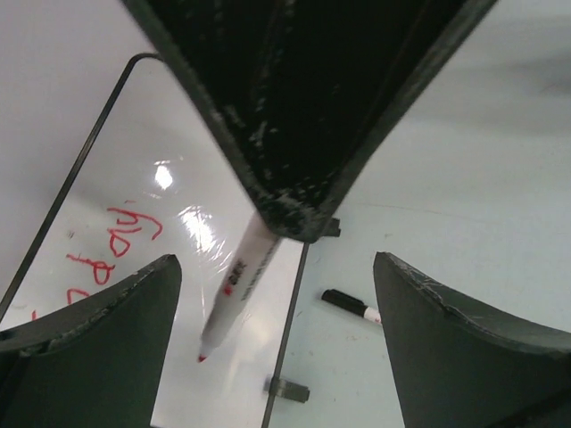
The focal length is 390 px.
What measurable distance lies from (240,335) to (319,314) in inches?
3.05

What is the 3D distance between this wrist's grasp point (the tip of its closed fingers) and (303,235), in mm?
63

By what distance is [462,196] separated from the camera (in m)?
0.35

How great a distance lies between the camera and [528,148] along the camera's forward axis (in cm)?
34.3

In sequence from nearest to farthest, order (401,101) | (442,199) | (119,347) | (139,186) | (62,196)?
(401,101) < (119,347) < (62,196) < (139,186) < (442,199)

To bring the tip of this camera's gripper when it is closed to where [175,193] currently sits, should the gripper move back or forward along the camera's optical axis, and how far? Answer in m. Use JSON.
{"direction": "forward", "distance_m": 0.176}

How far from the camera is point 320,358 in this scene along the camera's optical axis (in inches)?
13.02

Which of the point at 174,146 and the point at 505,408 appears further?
the point at 174,146

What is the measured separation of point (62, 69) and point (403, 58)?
2.245 ft

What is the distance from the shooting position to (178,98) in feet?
1.15

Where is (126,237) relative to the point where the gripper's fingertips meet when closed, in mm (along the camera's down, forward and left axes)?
(-1, 149, 121)

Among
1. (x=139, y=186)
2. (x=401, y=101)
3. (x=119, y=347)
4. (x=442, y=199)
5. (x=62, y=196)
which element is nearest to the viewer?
(x=401, y=101)

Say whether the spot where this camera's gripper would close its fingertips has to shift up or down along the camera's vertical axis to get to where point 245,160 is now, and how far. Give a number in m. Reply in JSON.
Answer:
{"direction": "up", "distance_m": 0.030}

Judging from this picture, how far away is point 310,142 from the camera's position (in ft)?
0.24

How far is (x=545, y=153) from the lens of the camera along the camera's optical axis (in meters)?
0.33

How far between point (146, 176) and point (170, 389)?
168 mm

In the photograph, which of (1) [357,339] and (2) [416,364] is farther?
(1) [357,339]

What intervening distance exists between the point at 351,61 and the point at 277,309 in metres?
0.29

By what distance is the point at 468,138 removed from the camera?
37.0 centimetres

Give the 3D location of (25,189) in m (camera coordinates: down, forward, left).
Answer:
(-0.037, 0.574, 0.396)

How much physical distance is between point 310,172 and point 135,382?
3.06 inches

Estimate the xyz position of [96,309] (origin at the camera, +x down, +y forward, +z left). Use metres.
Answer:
(0.023, 0.089, 0.044)

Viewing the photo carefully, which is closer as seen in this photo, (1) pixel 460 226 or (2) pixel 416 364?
(2) pixel 416 364

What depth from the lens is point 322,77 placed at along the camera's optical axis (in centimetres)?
6.4

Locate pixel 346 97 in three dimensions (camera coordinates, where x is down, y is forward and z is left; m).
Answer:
(-0.020, 0.066, -0.010)

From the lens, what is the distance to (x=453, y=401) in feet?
0.28

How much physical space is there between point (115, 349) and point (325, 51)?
83mm
